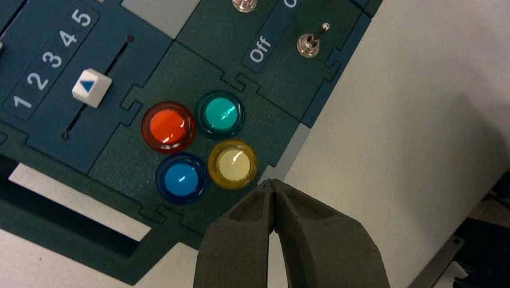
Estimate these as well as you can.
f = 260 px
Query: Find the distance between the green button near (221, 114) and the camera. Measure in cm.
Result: 16.3 cm.
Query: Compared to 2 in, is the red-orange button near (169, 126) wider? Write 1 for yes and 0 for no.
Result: 0
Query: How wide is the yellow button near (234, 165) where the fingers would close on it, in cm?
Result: 3.2 cm.
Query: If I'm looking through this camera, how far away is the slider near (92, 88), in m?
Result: 0.141 m.
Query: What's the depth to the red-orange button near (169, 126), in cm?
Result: 15.7 cm.
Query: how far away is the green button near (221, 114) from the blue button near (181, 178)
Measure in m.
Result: 0.046 m.
